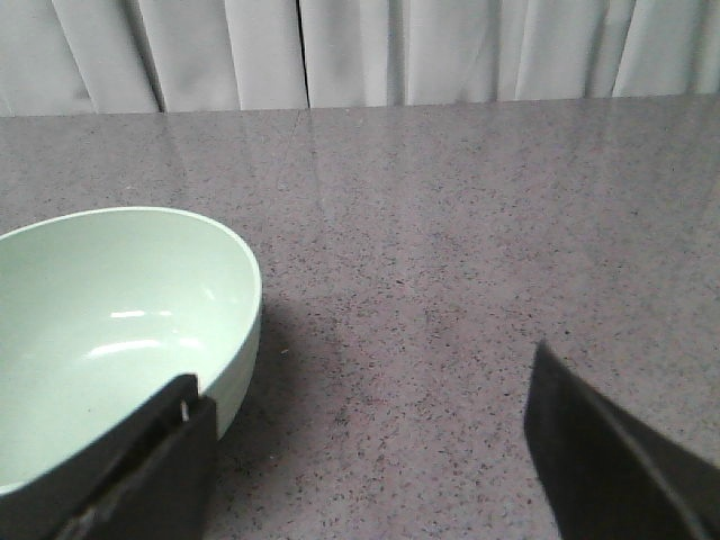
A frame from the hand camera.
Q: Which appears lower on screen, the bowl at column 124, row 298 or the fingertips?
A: the fingertips
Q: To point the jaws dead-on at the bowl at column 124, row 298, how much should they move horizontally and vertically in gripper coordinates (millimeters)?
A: 162 millimeters left, 88 millimeters down
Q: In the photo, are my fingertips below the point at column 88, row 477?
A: nope
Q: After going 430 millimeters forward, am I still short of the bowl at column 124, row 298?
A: nope
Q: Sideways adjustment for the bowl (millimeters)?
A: 162 millimeters left
